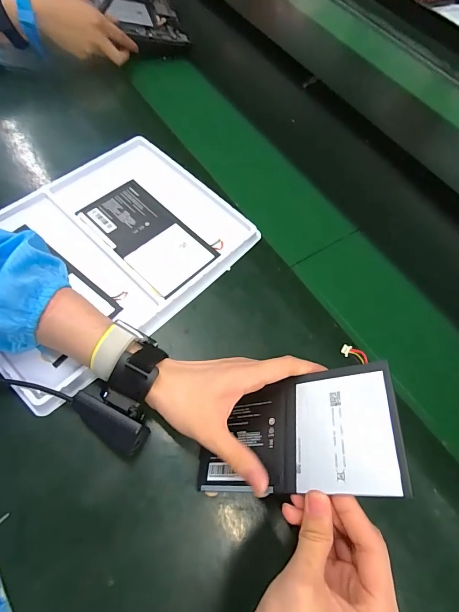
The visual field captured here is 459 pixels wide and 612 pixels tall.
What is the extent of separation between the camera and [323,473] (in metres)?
0.239

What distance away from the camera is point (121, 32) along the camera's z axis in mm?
562

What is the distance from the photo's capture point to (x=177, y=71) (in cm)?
61.8

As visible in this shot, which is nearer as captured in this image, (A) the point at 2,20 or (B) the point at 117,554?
(B) the point at 117,554

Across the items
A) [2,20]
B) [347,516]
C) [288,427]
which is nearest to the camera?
[347,516]

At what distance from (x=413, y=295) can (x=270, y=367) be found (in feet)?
0.927

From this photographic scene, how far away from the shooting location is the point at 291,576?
20.8cm

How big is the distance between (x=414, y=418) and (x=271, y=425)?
6.80 inches

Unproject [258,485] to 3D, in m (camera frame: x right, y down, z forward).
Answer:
(0.020, 0.128, 0.240)

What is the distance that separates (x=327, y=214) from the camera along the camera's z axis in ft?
1.588

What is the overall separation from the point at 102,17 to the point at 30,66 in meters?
0.143

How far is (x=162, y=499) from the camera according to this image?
305 millimetres

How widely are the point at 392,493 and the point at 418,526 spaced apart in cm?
15.3

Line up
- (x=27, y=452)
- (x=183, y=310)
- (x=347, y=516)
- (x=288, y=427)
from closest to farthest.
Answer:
(x=347, y=516), (x=288, y=427), (x=27, y=452), (x=183, y=310)

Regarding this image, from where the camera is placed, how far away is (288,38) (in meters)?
1.132

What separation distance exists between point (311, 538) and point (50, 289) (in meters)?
0.293

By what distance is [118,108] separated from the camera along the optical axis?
0.562 meters

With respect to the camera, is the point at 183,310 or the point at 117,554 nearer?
the point at 117,554

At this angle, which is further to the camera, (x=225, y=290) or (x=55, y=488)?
(x=225, y=290)

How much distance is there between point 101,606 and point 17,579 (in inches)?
2.76

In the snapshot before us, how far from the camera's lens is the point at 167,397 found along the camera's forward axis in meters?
0.279

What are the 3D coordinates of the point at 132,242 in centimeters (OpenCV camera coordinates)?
(-11.9, -7.8, 41.6)

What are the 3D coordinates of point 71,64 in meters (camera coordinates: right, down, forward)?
(-0.263, -0.404, 0.563)
